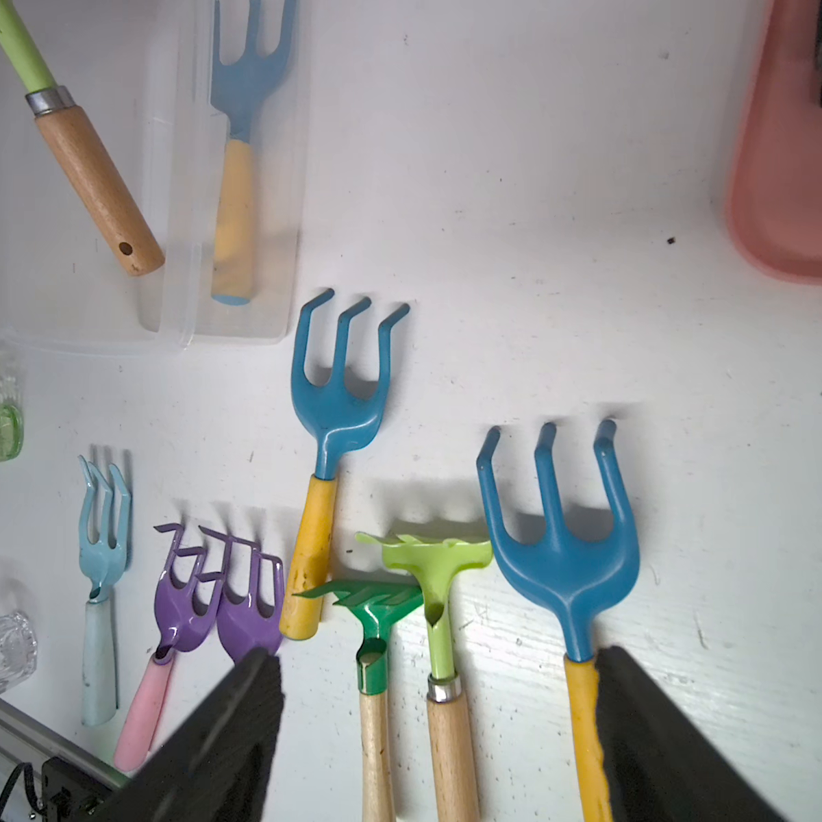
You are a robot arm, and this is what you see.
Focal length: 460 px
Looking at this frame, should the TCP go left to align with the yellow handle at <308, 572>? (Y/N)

Y

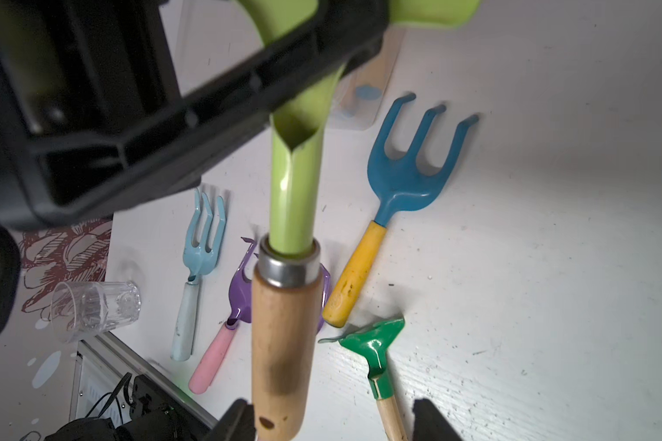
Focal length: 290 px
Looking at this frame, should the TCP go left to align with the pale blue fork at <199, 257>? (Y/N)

Y

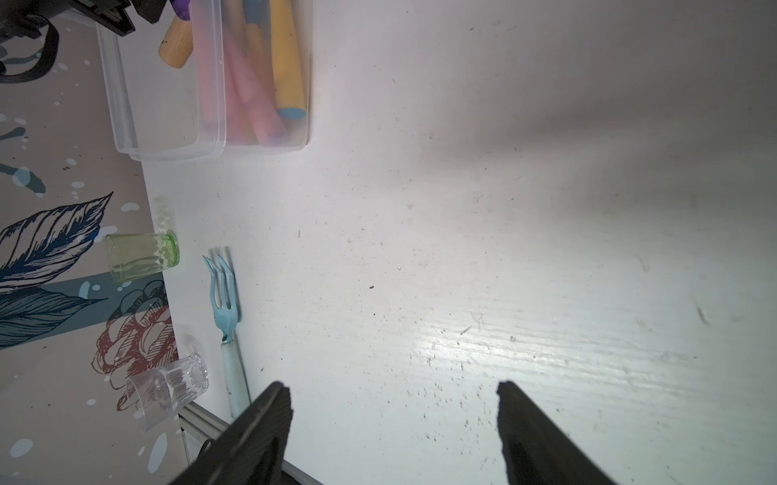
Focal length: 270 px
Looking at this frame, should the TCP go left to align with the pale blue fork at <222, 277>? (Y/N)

Y

